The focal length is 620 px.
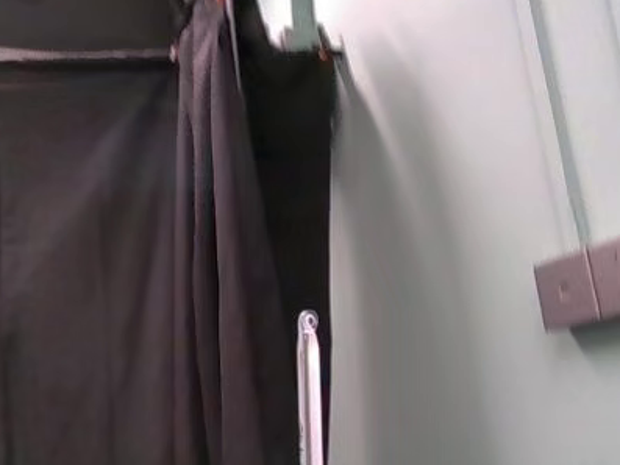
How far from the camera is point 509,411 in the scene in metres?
0.899

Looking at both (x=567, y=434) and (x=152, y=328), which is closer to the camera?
(x=567, y=434)

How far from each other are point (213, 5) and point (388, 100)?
1.237 feet

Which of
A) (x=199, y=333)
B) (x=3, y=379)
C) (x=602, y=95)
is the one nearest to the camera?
(x=602, y=95)

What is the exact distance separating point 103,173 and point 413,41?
64.9cm

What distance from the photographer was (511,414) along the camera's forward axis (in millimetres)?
895

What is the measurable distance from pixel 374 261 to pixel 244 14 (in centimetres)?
54.0

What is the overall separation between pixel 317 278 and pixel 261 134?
32.7 cm

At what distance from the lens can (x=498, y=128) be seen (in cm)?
95.9

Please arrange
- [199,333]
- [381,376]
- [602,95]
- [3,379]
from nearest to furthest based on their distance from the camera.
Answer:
[602,95], [199,333], [3,379], [381,376]

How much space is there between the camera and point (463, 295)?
1010 millimetres

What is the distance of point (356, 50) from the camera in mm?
1367

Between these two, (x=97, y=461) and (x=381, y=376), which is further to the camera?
(x=381, y=376)

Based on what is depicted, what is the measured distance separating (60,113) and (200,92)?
0.340 metres

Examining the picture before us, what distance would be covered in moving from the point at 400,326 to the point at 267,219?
0.356 m

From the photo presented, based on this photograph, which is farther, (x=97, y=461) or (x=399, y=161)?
(x=399, y=161)

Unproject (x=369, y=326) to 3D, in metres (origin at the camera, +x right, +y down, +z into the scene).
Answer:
(0.122, 0.198, 1.277)

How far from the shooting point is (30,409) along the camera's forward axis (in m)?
1.075

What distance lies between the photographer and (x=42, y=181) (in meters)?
1.215

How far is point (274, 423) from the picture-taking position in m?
0.911

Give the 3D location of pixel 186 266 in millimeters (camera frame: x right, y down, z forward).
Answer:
(-225, 62, 1108)

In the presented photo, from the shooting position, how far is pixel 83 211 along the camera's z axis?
1205mm

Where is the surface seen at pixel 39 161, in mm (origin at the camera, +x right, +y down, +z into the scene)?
(-546, -143, 1228)
